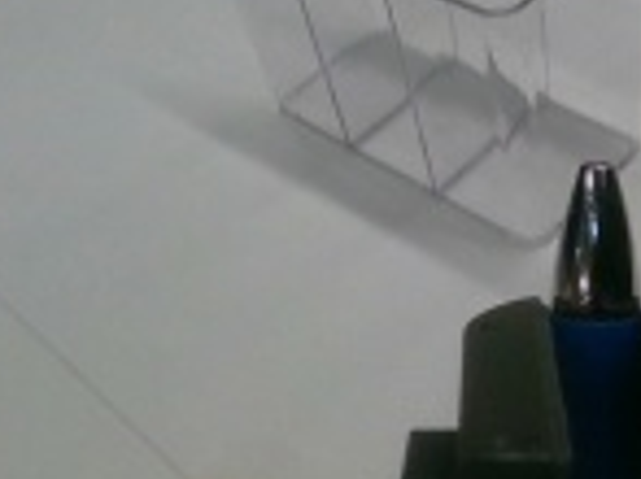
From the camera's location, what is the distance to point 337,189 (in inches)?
12.85

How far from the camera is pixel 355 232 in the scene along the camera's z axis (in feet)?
1.019

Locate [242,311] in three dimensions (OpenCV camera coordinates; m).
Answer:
(-0.023, 0.023, 0.301)

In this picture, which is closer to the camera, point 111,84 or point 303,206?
point 303,206

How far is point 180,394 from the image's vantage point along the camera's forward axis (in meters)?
0.285

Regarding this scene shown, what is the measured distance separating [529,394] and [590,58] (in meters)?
0.195

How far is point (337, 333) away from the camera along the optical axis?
0.285 m

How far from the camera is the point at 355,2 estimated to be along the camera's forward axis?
0.883 ft

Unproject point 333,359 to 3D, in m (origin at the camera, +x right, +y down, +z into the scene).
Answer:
(0.005, 0.035, 0.279)

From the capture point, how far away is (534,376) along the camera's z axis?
0.086 meters

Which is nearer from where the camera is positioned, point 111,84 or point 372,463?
point 372,463

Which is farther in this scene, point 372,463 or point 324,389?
point 324,389

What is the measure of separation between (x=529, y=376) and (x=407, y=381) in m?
0.183

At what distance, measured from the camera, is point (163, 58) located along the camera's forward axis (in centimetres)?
40.2

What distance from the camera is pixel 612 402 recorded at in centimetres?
9.4

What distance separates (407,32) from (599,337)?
176 mm

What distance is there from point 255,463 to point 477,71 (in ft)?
0.396

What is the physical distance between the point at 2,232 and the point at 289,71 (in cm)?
11.4

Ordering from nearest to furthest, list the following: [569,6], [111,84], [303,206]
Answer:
[569,6]
[303,206]
[111,84]

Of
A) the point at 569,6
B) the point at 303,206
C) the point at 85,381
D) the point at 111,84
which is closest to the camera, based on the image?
the point at 569,6

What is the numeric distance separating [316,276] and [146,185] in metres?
0.083

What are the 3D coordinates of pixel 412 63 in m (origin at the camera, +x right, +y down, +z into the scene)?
(0.026, -0.049, 0.268)

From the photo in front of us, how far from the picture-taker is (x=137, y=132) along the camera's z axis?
1.228ft
